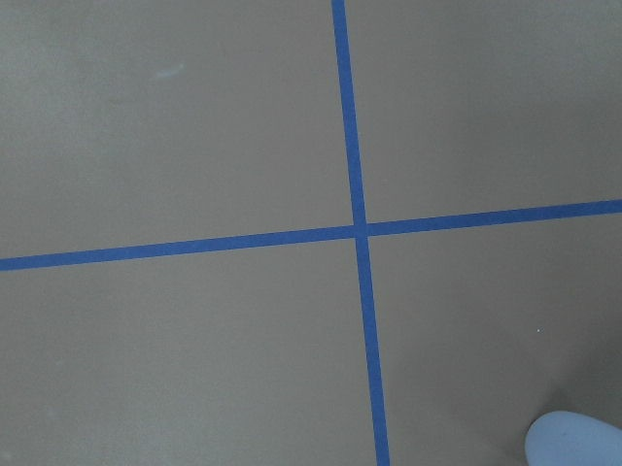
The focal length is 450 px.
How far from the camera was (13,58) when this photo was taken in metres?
0.37

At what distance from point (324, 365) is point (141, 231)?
18.0cm

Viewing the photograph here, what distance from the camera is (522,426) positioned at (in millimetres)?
343

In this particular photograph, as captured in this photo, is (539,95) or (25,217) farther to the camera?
(25,217)

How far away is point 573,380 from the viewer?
34.1cm

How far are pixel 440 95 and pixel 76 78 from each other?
0.964 feet

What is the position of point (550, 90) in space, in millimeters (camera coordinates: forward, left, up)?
(346, -183, 111)

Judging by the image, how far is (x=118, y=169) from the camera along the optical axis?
1.198 ft

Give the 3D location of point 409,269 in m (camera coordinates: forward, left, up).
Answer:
(0.350, -0.076, -0.026)

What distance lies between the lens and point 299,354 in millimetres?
354

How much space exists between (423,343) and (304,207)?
0.458 feet

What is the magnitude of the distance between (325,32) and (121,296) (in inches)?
10.46

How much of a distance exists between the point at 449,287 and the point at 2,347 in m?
0.36

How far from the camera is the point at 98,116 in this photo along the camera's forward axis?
36.7 cm

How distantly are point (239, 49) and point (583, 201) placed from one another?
292 millimetres

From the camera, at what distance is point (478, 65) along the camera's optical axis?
1.146 feet

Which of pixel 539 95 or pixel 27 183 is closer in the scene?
pixel 539 95

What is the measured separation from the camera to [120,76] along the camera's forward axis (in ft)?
1.20

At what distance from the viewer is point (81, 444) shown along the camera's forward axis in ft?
1.19

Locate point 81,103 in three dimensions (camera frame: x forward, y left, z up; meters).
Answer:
(0.368, 0.188, 0.108)
